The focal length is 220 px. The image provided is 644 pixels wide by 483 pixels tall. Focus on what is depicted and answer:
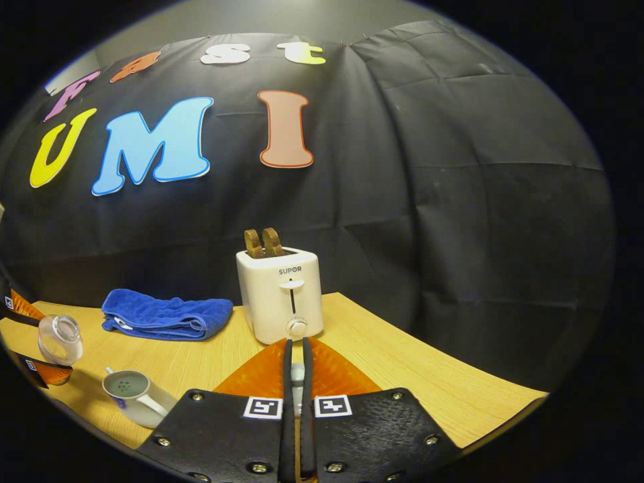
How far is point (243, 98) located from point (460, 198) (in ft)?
2.21

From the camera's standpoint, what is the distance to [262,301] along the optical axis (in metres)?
0.31

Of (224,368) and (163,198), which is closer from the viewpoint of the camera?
(224,368)

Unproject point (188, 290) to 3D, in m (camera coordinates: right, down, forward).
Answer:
(-0.338, 0.141, 0.457)

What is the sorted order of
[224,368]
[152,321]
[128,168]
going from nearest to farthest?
[224,368]
[152,321]
[128,168]

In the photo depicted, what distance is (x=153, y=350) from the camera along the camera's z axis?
0.787ft

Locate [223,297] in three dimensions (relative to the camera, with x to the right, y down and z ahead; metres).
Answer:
(-0.253, 0.167, 0.500)

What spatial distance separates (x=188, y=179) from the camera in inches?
16.91

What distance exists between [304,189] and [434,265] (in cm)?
41.5

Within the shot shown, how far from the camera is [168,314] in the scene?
1.154 ft

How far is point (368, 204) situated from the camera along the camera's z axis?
1.960 feet

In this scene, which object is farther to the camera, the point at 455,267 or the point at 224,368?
the point at 455,267

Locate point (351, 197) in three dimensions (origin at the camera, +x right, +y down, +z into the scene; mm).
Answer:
(90, -145, 614)

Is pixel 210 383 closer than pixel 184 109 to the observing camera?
Yes

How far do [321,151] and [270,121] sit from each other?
18.8 cm

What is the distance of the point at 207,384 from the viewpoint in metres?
0.19

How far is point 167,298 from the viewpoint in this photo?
433 millimetres

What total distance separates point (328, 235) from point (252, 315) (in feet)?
1.20

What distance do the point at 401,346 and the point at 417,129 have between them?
2.018ft

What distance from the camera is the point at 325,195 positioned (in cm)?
61.2

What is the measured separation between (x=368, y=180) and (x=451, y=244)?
30.7 cm

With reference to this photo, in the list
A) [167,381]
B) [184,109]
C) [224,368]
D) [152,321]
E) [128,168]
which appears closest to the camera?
[167,381]

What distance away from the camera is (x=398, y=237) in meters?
0.56
